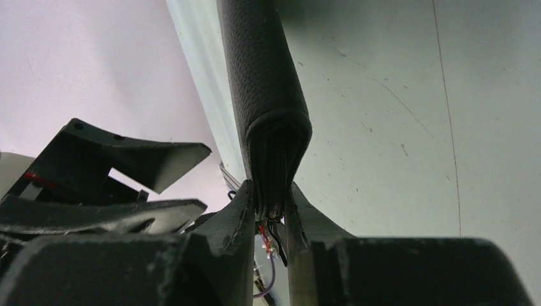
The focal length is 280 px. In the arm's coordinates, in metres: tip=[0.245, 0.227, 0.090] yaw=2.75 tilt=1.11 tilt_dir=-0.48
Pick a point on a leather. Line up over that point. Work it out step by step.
Leather: pixel (269, 104)
Spot straight below the gripper: (380, 141)
Error right in the picture ≈ 0.002 m
Error up in the picture ≈ 0.055 m
Picture right, in the arm's axes = (cos(yaw), sin(yaw)) = (cos(2.75), sin(2.75)) = (-0.924, 0.382)
Picture up, in the arm's axes = (-sin(yaw), cos(yaw)) = (-0.382, -0.924)
Move = error right · picture right + error up · picture up = 0.002 · (-0.924, 0.382) + 0.055 · (-0.382, -0.924) = (-0.023, -0.050) m
Target = tip + move = (0.245, 0.227) + (-0.023, -0.050) = (0.222, 0.177) m
Distance to move = √((-0.023)² + (-0.050)²) = 0.055 m
Already lined up (within 0.02 m)? 0.055 ≥ 0.02, so no
